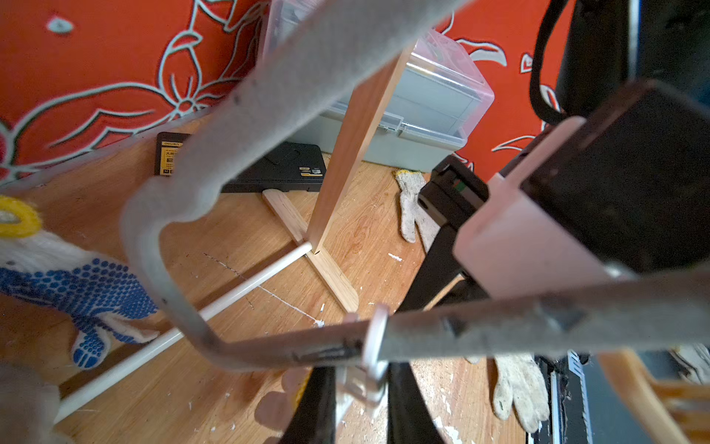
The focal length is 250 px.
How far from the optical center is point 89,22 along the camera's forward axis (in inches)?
10.75

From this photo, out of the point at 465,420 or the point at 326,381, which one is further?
the point at 465,420

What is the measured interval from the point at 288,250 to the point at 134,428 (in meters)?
0.220

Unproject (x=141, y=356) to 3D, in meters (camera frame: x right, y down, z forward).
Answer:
(-0.212, 0.129, 0.242)

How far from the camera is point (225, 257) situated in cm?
33.0

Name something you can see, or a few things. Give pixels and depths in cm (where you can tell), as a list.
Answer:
- grey hanger (269,88)
- black case (276,169)
- white rod (230,296): 30.0 cm

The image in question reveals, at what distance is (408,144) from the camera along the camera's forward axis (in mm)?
502

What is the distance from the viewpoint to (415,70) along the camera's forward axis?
0.396 meters

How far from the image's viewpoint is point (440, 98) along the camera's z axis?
0.442m

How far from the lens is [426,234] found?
49.7 centimetres

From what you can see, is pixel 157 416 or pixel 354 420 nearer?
pixel 157 416

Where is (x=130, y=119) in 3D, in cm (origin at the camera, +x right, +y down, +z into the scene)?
(-33.7, -13.1, 36.5)

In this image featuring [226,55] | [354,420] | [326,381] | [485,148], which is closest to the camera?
[326,381]

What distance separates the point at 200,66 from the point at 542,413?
762 millimetres

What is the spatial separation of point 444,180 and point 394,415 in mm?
119

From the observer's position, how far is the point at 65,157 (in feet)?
1.062

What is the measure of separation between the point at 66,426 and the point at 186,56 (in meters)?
0.431

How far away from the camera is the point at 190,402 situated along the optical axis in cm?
24.8
